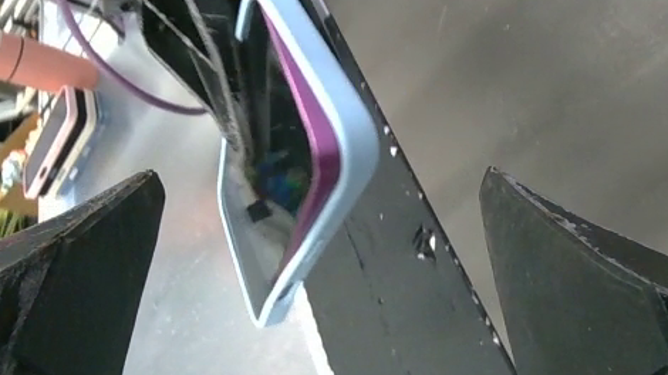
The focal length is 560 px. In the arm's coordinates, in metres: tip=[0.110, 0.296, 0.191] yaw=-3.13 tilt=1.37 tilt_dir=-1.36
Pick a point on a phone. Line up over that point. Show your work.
Phone: pixel (289, 195)
Where the gripper would land: (333, 187)
Gap right in the picture ~ -0.050 m
Gap up in the picture ~ 0.013 m
Picture right, in the arm's axes = (cos(yaw), sin(yaw)) = (cos(-3.13), sin(-3.13)) = (-1.000, -0.012)
Picture up, in the arm's axes = (-sin(yaw), cos(yaw)) = (0.012, -1.000)
Move = gap right * picture right + gap up * picture up = -0.050 * (-1.000, -0.012) + 0.013 * (0.012, -1.000) = (0.050, -0.012) m
New position = tip + move = (0.110, 0.296) + (0.050, -0.012) = (0.160, 0.284) m
Length of the move = sqrt(0.050**2 + (-0.012)**2) = 0.051 m
Lined up before moving (within 0.02 m)? 0.051 >= 0.02, so no
